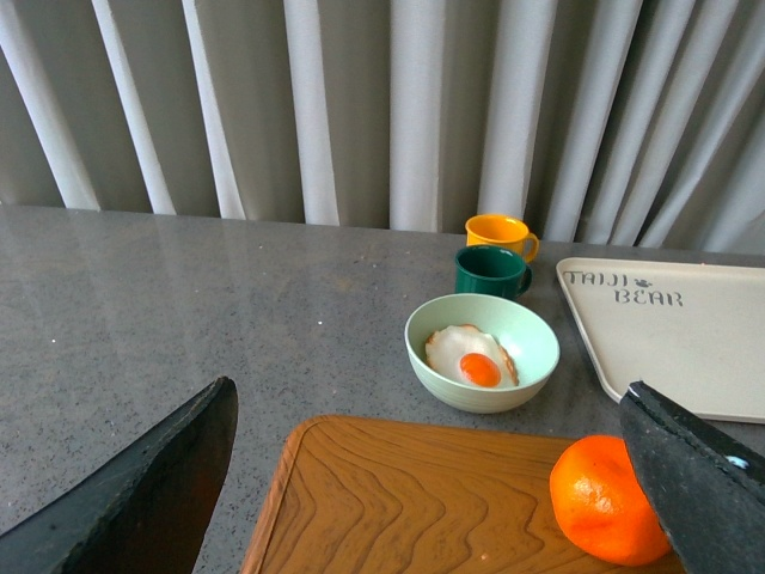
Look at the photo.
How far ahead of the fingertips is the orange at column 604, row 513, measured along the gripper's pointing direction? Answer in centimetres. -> about 8.9 cm
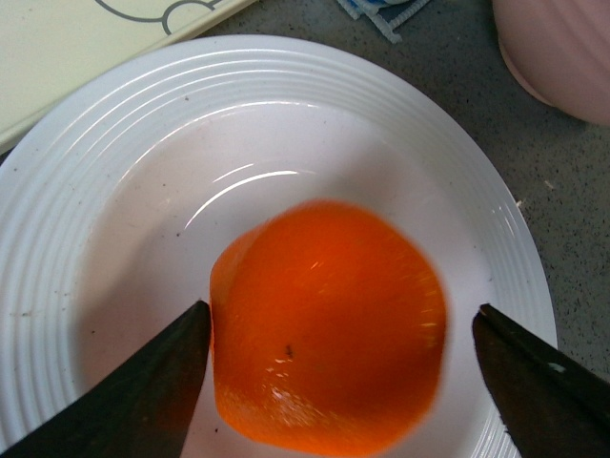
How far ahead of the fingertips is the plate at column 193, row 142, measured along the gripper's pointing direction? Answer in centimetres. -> about 6.1 cm
